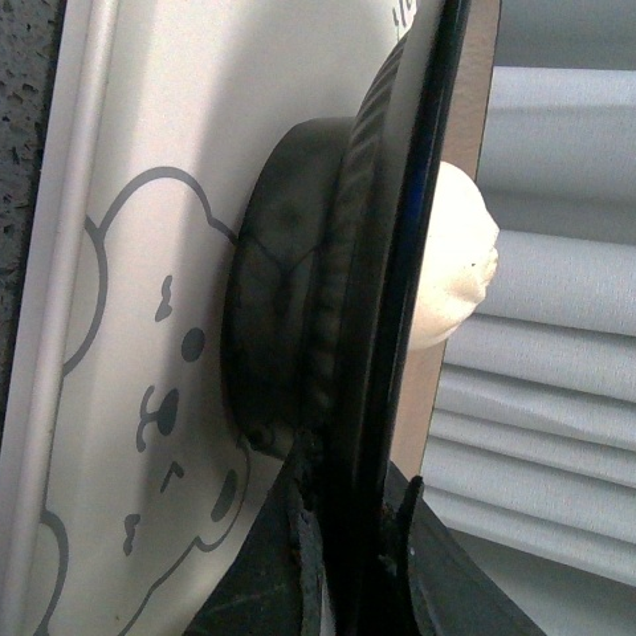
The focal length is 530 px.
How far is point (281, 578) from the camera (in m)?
0.063
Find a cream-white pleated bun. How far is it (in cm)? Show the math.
Location: (459, 290)
Endpoints: (446, 338), (474, 182)
Size in pixels = √((474 - 446)² + (338 - 182)²) = 158 px
True size ≈ 4.1 cm
Distance from the camera = focal length · true size / size in pixels = 530 · 4.1 / 158 = 13.8 cm
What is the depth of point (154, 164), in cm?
10.7
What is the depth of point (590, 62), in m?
0.359
